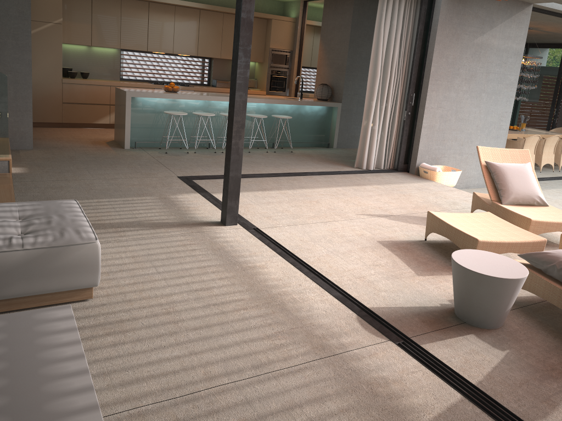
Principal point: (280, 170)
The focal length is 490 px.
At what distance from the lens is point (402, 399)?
2332mm

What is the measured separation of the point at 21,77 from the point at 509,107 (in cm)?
792

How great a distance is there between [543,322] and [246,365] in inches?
83.1

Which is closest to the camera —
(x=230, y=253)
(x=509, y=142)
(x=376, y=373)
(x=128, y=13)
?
(x=376, y=373)

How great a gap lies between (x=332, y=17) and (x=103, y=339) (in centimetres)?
835

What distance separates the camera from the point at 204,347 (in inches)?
102

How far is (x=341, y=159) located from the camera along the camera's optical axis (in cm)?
853

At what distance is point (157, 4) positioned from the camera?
9537 mm

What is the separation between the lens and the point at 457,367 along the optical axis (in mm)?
2673

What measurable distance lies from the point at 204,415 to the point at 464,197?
5.39 metres

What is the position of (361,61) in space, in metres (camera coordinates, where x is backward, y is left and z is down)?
(-9.50, -1.59, -2.13)

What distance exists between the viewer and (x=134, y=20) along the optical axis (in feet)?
30.8

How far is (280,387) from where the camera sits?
7.66 feet

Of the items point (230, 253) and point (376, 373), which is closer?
point (376, 373)

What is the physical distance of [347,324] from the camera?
2975 mm

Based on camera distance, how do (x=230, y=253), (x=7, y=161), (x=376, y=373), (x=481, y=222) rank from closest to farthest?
(x=376, y=373)
(x=230, y=253)
(x=481, y=222)
(x=7, y=161)

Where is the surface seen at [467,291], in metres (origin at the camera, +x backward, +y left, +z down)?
(-3.10, -1.20, 0.78)

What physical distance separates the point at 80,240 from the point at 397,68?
6080 millimetres

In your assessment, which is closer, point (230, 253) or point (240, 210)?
point (230, 253)

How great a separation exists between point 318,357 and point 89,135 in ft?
23.1

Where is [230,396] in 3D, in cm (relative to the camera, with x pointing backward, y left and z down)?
(-224, 23, 105)

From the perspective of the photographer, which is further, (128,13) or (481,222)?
(128,13)

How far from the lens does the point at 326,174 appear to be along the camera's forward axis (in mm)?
7222
